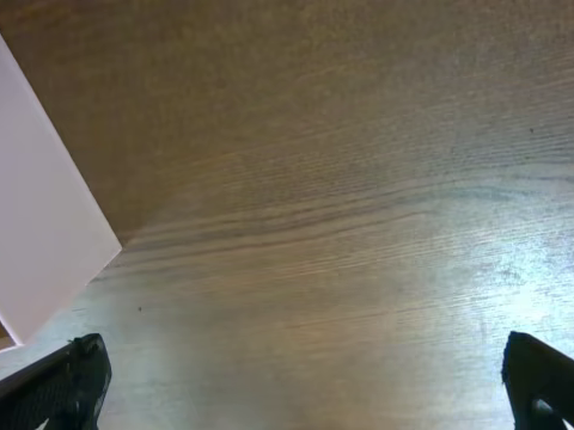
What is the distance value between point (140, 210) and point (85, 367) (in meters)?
0.202

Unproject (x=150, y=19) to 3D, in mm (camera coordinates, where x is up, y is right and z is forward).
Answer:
(114, -80, 227)

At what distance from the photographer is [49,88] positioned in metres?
0.249

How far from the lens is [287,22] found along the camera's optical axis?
220 millimetres

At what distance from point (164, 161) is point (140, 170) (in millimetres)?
19

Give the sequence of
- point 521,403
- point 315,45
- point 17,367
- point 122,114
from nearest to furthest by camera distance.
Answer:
point 521,403
point 315,45
point 122,114
point 17,367

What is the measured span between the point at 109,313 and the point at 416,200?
0.827 feet

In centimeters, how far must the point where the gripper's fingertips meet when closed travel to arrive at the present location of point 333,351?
22.7

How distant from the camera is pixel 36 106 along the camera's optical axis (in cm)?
24.7

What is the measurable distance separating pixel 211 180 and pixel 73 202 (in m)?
0.089

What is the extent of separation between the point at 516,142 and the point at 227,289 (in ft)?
0.718

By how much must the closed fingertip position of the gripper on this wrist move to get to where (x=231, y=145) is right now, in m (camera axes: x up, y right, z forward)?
(0.080, -0.038, 0.156)

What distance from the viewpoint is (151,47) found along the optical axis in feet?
0.763

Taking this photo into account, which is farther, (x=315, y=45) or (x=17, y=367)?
(x=17, y=367)

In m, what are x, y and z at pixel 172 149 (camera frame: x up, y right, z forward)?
(0.043, -0.075, 0.256)

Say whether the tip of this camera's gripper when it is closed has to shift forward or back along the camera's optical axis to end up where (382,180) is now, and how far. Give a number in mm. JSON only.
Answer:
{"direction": "forward", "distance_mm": 155}

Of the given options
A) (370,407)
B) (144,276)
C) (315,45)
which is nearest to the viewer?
(315,45)

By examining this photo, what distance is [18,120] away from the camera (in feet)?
0.753

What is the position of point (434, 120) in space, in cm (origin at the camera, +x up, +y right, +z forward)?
(5.8, 9.0, 23.2)

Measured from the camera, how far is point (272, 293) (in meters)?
0.291

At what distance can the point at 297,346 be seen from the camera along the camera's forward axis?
1.013 feet

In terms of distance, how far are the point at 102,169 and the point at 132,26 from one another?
9.4 centimetres

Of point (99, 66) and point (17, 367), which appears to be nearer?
point (99, 66)

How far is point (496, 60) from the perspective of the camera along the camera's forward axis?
216 mm

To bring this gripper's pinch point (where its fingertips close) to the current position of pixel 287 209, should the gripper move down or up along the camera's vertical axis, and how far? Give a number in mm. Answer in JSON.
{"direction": "up", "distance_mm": 38}

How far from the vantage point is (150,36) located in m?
0.230
